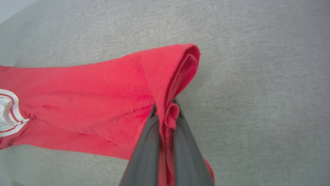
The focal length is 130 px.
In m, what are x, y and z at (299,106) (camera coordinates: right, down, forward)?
(0.146, 0.016, 0.129)

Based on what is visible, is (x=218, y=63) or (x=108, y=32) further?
(x=108, y=32)

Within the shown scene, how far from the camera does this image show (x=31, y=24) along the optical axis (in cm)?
31.2

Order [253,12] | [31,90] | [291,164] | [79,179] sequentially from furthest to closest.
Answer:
[31,90] → [79,179] → [253,12] → [291,164]

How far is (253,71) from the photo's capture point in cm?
14.5

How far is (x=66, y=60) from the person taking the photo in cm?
22.8

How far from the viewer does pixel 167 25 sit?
0.597ft

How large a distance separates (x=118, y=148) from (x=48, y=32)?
0.301m

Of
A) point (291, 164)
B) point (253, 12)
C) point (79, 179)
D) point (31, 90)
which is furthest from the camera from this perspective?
point (31, 90)

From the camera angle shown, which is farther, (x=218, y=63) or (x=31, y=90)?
(x=31, y=90)

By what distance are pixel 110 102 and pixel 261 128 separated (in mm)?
197

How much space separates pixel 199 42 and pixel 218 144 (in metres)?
0.129

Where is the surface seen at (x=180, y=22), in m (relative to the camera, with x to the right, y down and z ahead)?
(0.023, -0.096, 0.177)

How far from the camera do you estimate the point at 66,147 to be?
210 mm

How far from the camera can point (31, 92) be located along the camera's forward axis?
23.7cm

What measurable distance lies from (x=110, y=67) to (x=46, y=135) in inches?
7.53

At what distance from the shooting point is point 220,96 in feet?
0.493

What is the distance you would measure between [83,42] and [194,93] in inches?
8.52

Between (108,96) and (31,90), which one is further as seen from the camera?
(31,90)

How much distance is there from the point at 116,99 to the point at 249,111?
0.567 feet

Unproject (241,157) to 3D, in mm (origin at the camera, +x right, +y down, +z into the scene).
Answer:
(87, 75, 138)

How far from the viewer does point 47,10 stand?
30.0cm

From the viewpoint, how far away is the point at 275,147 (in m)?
0.129
